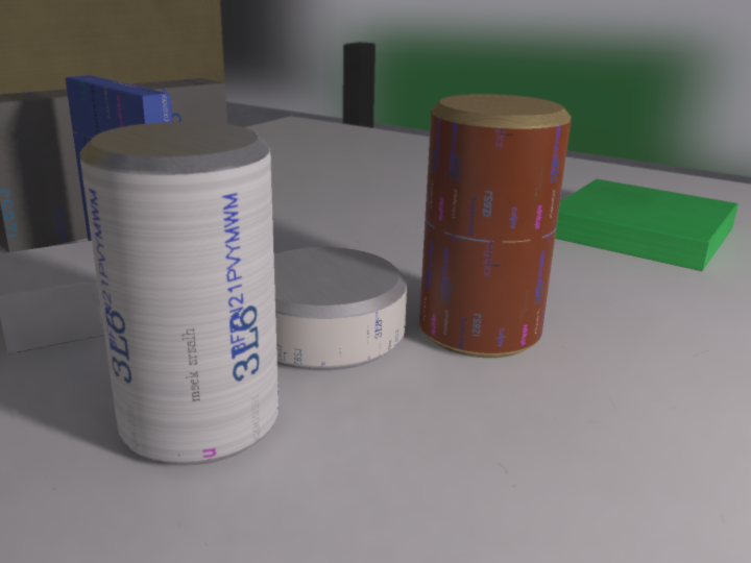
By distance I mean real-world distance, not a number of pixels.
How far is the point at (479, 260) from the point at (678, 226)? approx. 23cm
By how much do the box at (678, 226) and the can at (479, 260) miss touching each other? approx. 14cm
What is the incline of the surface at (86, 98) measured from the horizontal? approx. 90 degrees
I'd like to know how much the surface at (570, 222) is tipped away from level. approx. 90 degrees
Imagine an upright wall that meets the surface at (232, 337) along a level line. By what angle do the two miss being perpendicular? approx. 90 degrees
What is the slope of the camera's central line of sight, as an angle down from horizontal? approx. 23 degrees
